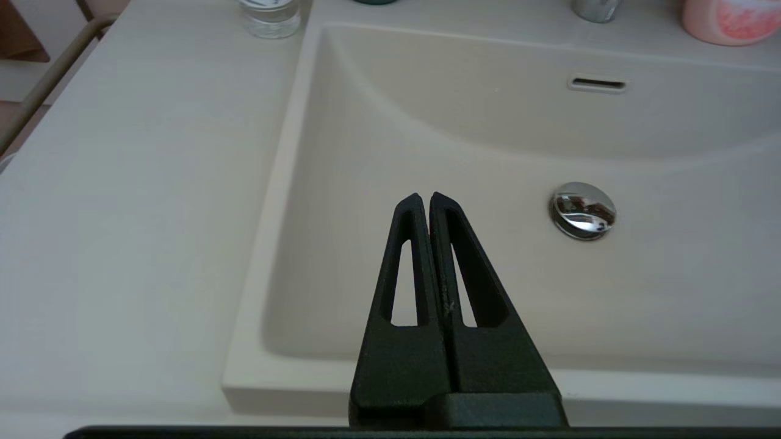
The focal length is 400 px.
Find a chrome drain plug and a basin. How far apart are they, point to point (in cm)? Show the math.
Chrome drain plug: pixel (583, 210), depth: about 42.4 cm
Basin: pixel (428, 141), depth: about 45.2 cm
Gap across the image: about 18.2 cm
Depth gap = 45.2 - 42.4 = 2.8 cm
Total distance = sqrt(gap across the image^2 + depth gap^2) = sqrt(18.2^2 + 2.8^2) = 18.4 cm
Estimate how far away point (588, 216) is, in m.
0.421
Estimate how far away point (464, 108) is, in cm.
43.3
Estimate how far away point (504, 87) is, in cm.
41.8
